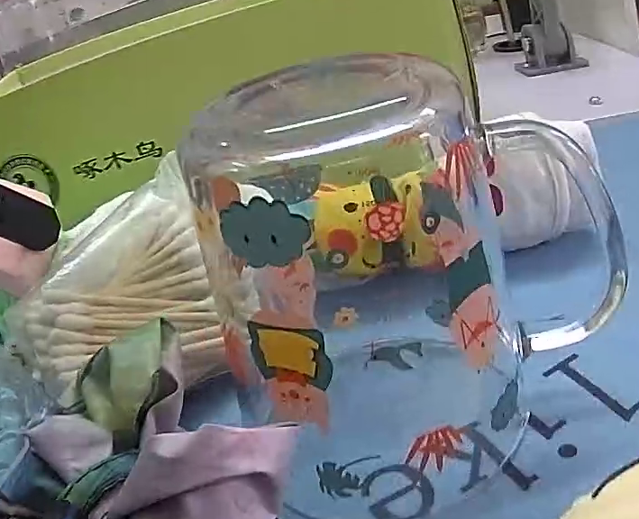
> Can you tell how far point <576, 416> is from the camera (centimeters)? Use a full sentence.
The estimated depth of point <576, 416> from the camera is 17.7 centimeters.
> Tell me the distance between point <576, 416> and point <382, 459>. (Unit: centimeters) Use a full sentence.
Point <576, 416> and point <382, 459> sit about 6.8 centimeters from each other.
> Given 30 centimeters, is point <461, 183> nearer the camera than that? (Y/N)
Y
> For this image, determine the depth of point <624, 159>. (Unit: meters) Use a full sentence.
In camera coordinates, point <624, 159> has a depth of 0.301 meters.
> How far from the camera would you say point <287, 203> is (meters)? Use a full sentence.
Measured from the camera, point <287, 203> is 0.125 meters away.
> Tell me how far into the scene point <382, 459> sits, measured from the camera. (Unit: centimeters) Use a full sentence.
From the viewpoint of this photo, point <382, 459> is 14.3 centimeters away.
